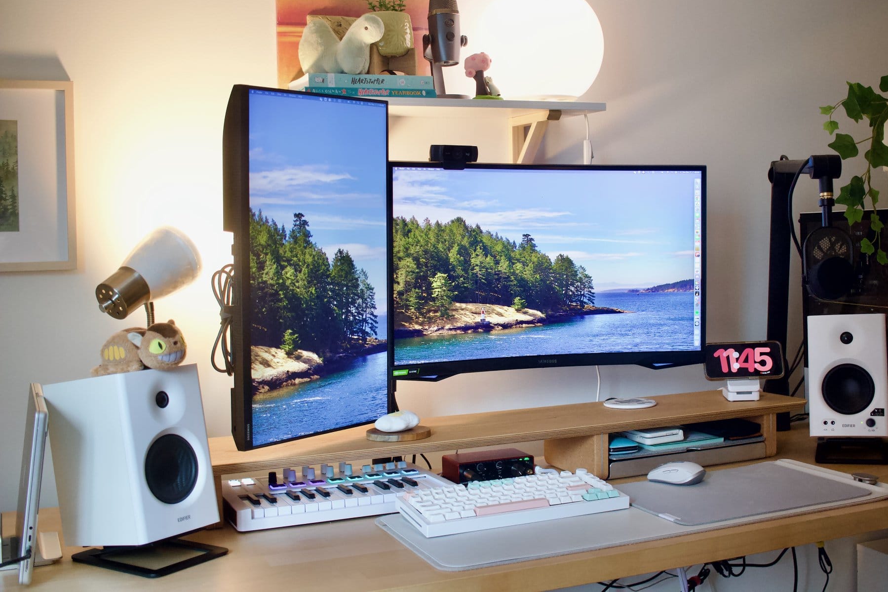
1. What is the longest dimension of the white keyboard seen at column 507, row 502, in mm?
332mm
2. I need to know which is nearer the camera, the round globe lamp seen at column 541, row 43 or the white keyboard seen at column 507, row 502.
the white keyboard
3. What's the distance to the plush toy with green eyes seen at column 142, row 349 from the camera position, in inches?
66.8in
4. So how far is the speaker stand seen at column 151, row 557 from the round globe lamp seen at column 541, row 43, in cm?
114.2cm
